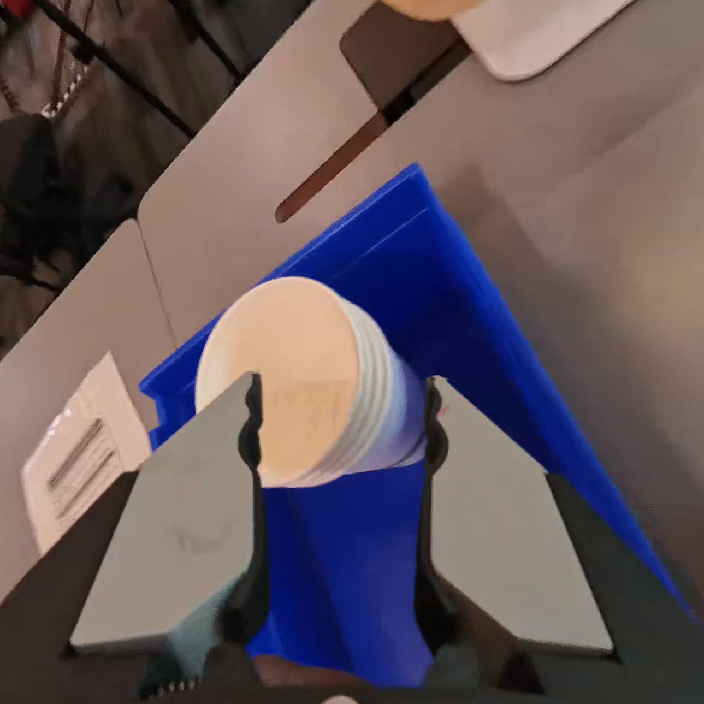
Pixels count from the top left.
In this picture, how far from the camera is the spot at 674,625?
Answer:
~5.9 cm
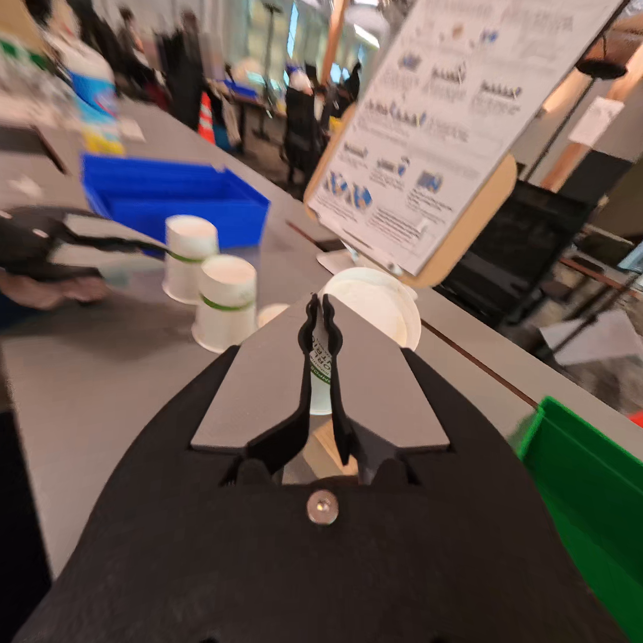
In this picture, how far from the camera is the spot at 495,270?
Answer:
~141.0 cm
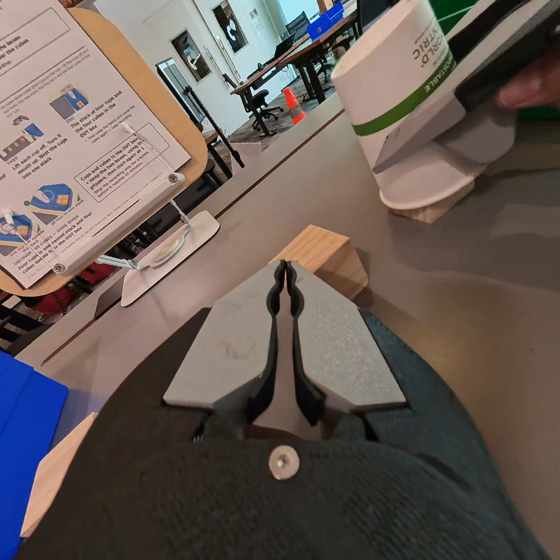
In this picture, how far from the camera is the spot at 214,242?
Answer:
~43.7 cm
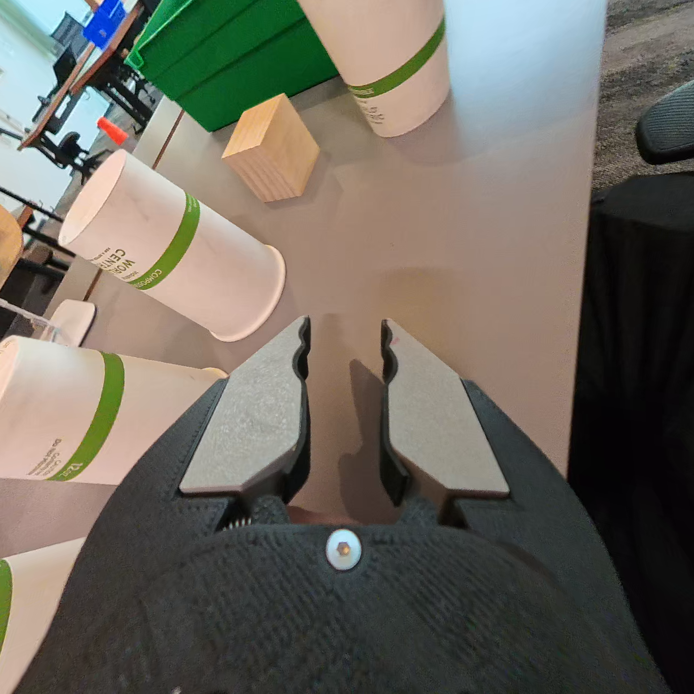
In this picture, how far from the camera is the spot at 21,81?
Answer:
~456.7 cm
